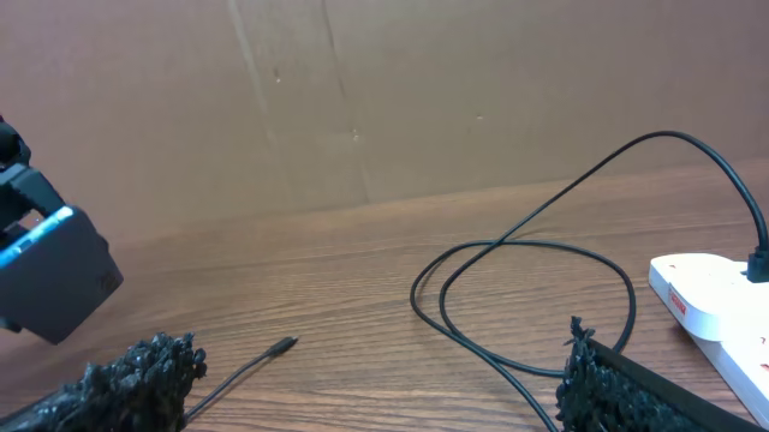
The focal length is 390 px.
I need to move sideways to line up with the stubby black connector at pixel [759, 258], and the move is 10.2 in right.
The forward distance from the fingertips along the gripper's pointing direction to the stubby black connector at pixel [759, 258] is 6.3 in.
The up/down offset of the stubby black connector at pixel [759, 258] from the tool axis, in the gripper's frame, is 2.6 in down.
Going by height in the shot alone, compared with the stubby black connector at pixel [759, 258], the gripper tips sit lower.
